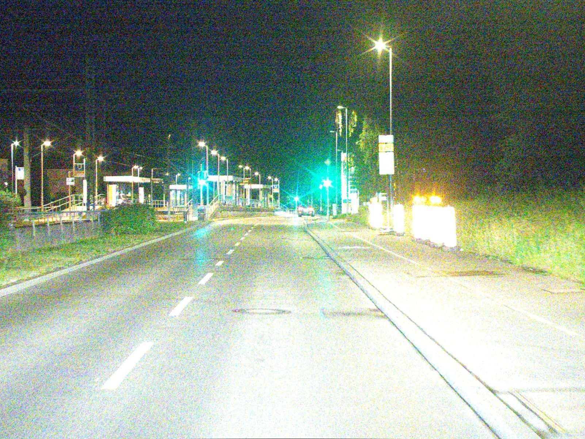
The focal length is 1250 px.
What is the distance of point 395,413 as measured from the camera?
8939 millimetres

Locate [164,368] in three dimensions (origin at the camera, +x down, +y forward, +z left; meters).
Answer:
(1.30, 11.05, 1.13)

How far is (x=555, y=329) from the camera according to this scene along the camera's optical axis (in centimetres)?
1359

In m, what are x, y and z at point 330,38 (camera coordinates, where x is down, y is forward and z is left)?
(-10.10, 70.56, -2.14)

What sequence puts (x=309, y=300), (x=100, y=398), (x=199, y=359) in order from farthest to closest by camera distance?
(x=309, y=300) > (x=199, y=359) > (x=100, y=398)

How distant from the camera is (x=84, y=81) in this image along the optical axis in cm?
4302

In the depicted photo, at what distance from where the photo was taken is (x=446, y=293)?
1876 cm

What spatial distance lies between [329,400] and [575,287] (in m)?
10.6

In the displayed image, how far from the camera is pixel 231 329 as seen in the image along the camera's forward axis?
1461 centimetres

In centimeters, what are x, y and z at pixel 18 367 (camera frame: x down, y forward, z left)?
(130, 1106, 243)

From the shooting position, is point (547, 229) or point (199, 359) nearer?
point (199, 359)

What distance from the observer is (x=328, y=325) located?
49.4 feet

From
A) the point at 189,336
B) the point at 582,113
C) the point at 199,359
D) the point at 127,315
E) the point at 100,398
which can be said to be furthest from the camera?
the point at 582,113

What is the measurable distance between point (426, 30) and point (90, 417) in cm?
6360

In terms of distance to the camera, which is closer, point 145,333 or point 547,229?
point 145,333

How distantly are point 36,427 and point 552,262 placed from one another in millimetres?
16258

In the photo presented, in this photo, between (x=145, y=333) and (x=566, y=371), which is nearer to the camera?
(x=566, y=371)

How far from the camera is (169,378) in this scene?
417 inches

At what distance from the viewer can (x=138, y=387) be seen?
32.7 ft

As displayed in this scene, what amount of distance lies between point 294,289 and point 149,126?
55158 millimetres

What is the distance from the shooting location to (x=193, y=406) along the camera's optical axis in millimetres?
9155

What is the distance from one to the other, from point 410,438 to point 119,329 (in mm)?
6777

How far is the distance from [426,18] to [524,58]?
20411 millimetres
